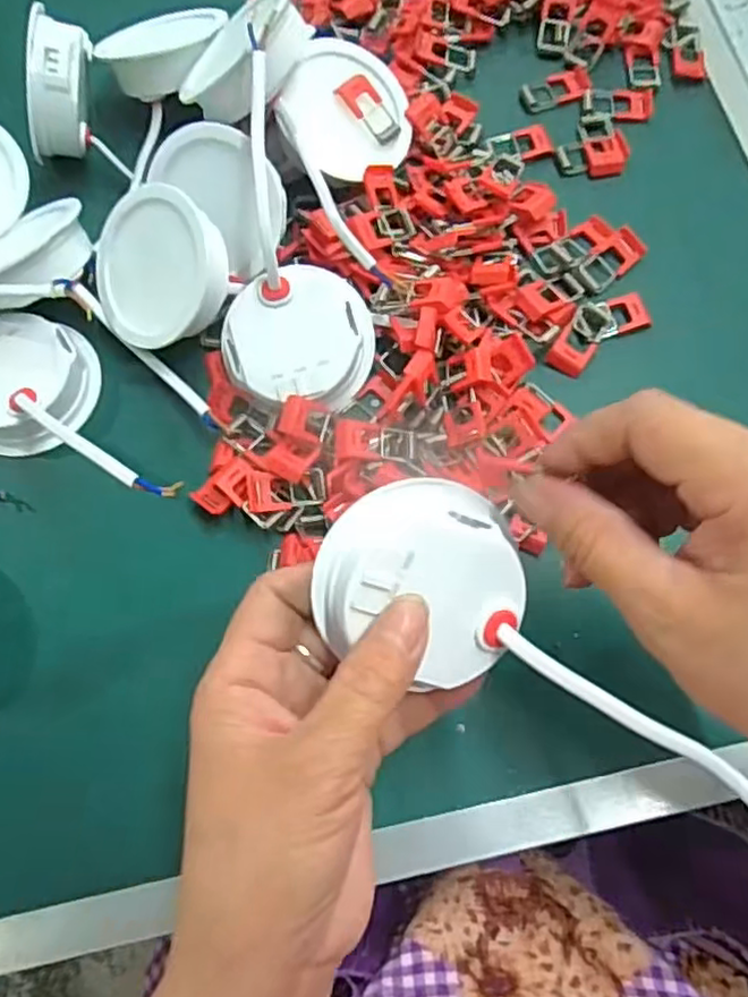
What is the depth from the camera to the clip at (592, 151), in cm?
38.8
